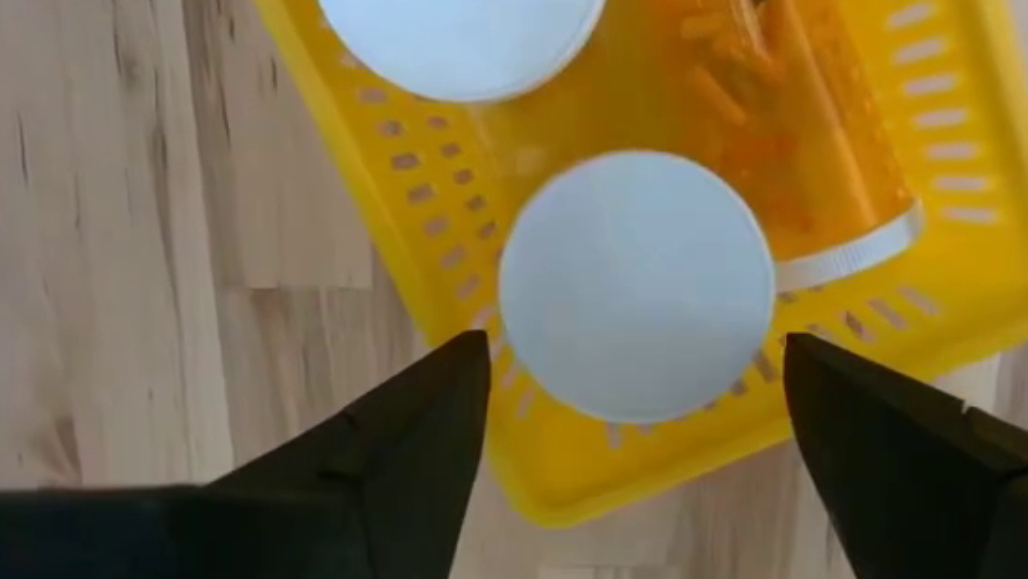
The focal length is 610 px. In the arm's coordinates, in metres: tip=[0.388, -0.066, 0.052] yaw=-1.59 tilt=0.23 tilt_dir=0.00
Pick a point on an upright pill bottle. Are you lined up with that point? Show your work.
Upright pill bottle: pixel (633, 283)
Spot straight below the gripper: (646, 355)
Offset right in the image ≈ -0.003 m
Offset up in the image ≈ 0.015 m
Image right, in the arm's axes = (cos(yaw), sin(yaw)) = (cos(-1.59), sin(-1.59)) = (-0.019, -1.000)
Image up, in the arm's axes = (-sin(yaw), cos(yaw)) = (1.000, -0.019)
Move = offset right × image right + offset up × image up = -0.003 × (-0.019, -1.000) + 0.015 × (1.000, -0.019) = (0.015, 0.003) m
Target = tip + move = (0.388, -0.066) + (0.015, 0.003) = (0.403, -0.063) m
Distance to move = √(0.015² + 0.003²) = 0.015 m
Lined up (within 0.02 m)? 0.015 < 0.02, so yes
